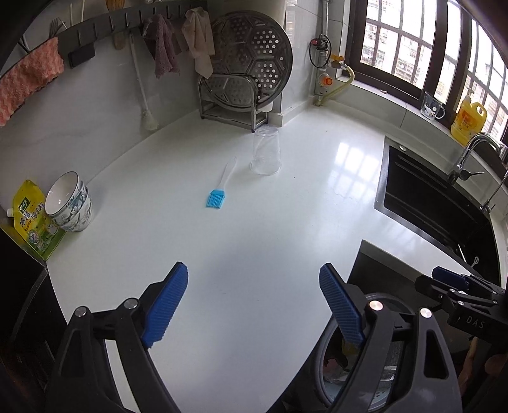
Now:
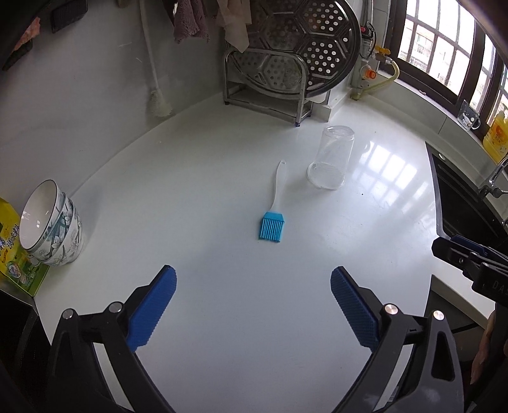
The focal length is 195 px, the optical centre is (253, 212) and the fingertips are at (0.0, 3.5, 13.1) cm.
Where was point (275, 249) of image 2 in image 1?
[216, 213]
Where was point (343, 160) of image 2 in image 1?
[275, 152]
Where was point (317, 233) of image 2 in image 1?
[249, 203]
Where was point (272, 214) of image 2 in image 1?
[216, 191]
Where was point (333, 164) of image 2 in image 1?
[268, 156]
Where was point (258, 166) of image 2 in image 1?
[218, 163]
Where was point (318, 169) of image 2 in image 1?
[258, 161]
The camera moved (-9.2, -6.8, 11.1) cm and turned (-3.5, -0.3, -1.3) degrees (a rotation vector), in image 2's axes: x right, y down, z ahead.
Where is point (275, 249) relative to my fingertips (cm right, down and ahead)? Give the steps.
Match in image 1: (216, 213)
Lens distortion: small
Without the rotation = (216, 213) rotated by (3.5, 0.3, 1.3) degrees = (217, 200)
Disparity in x = 217 - 275 = -58 px
Pixels from centre = 217 - 253 = -36 px
Depth = (focal length * move right - pixels from centre * move ahead) / disparity = (195 * (-9.2) - (-36) * 11.1) / (-58) = (-1794 - (-399.6)) / (-58) = -1394.4 / (-58) = 24.0 cm
Right of the camera = (x - centre x) * depth / focal length = (275 - 253) * 24.0 / 195 = 2.7 cm
Down from the camera = (y - centre y) * depth / focal length = (249 - 212) * 24.0 / 195 = 4.6 cm
From the fingertips = (right, down, depth) - fingertips = (2.7, 4.6, 24.0) - (0.0, 3.5, 13.1) = (2.7, 1.1, 10.9) cm
Would the fingertips close on that exact spot? no
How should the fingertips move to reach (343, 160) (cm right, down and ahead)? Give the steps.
Match in image 1: (275, 152)
Lens distortion: too large to triangulate
Estimated depth: about 26.5 cm
Right of the camera: about 13.6 cm
Down from the camera: about -8.0 cm
From the fingertips = (right, down, depth) - fingertips = (13.6, -8.0, 26.5) - (0.0, 3.5, 13.1) = (13.6, -11.5, 13.4) cm
Would the fingertips close on that exact spot? no
